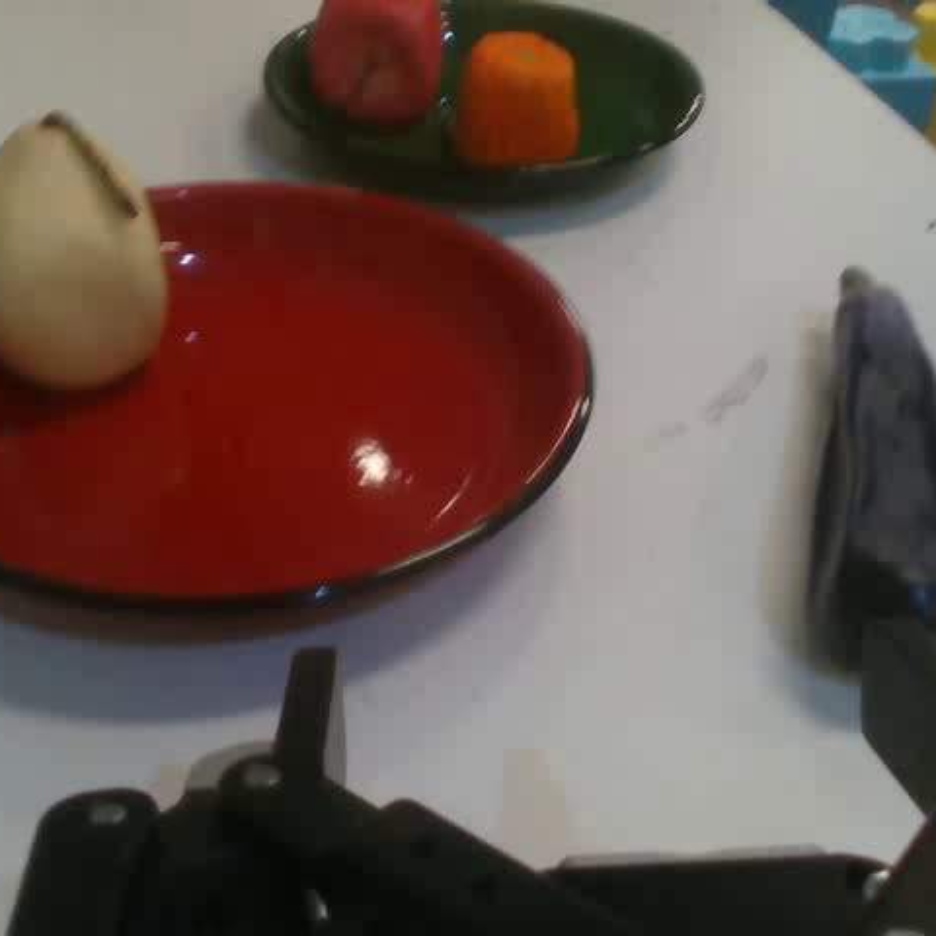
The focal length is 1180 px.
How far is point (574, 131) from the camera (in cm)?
58.2
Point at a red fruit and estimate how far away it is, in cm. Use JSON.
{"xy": [375, 49], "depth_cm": 59.1}
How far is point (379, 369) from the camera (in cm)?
44.6
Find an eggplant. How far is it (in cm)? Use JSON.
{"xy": [888, 550], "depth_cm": 33.8}
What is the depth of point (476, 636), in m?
0.350
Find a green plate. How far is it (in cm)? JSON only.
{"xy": [640, 88], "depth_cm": 63.5}
